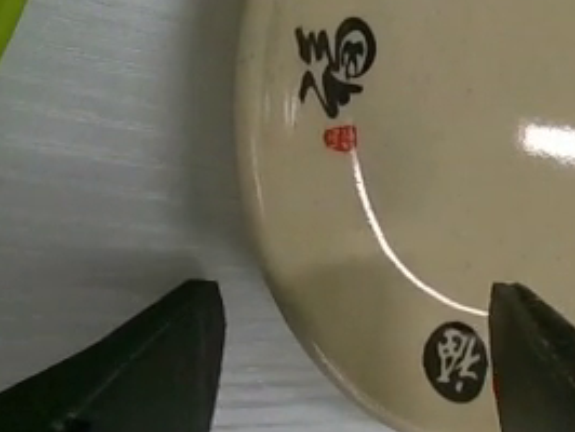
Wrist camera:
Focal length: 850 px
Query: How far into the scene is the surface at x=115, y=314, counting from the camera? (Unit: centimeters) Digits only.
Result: 15.0
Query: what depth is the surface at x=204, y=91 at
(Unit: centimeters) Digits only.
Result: 14.6
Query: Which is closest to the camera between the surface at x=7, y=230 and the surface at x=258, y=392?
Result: surface at x=7, y=230
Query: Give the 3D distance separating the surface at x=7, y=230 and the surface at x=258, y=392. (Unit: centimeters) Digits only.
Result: 5.6
